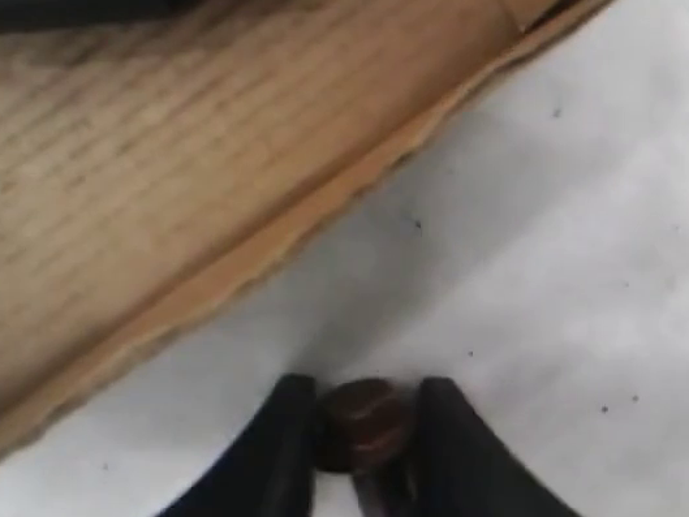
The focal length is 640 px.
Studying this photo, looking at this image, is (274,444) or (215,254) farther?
(215,254)

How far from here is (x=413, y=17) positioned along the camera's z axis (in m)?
0.116

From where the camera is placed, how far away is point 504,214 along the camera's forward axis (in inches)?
4.77

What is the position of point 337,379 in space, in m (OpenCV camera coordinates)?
(-0.001, 0.023, 0.124)

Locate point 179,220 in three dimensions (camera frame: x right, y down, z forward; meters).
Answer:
(-0.030, -0.007, 0.119)

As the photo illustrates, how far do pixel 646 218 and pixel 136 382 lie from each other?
0.333ft

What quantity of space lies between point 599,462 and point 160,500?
0.280ft

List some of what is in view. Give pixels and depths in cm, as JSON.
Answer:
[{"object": "reddish bolt", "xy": [361, 425], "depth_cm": 11.0}, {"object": "box wall", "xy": [203, 176], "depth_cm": 11.9}]

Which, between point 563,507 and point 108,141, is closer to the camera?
point 563,507

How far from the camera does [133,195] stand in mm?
119

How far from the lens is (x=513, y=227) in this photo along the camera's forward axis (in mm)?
121

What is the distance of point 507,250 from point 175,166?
2.51 inches

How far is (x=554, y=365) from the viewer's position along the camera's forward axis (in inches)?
4.88

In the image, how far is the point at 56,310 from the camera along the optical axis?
0.121 meters

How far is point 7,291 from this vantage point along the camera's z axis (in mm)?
121

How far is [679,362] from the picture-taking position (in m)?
0.124
